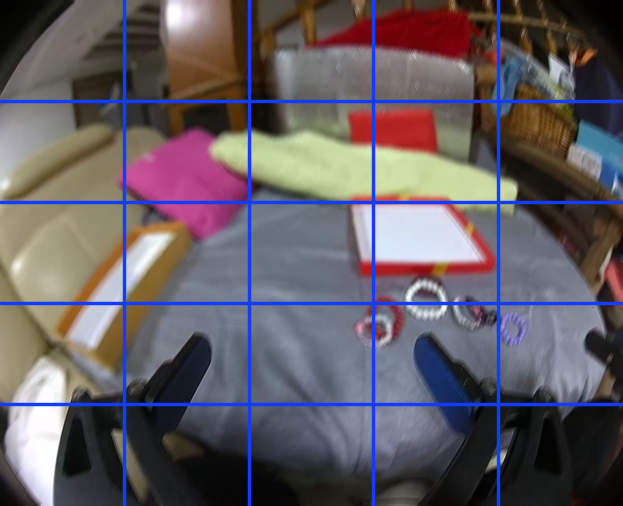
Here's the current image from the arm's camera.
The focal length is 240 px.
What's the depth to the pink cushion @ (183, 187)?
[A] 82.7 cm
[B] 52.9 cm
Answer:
[B]
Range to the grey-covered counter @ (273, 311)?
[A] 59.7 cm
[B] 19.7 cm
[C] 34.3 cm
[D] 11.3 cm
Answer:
[C]
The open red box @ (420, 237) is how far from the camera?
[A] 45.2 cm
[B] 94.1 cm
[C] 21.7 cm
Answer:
[A]
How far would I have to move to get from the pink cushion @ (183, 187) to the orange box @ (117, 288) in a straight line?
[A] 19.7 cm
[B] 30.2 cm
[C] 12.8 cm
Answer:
[B]
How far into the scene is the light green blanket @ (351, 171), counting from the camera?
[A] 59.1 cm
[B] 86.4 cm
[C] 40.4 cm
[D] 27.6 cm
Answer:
[A]
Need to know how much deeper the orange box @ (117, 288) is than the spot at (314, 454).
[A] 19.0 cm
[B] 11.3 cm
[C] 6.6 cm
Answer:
[A]
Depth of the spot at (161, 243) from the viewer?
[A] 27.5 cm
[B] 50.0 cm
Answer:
[B]
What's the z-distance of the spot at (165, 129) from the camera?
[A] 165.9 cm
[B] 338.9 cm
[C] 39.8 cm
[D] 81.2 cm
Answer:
[B]
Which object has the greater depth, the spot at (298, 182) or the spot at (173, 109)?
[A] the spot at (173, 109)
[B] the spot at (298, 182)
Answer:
[A]
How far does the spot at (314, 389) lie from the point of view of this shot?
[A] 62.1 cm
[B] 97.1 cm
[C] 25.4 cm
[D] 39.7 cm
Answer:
[C]
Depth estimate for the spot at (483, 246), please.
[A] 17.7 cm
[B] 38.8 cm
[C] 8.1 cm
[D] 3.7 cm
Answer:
[B]
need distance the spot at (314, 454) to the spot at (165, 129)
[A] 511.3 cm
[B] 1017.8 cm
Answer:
[A]
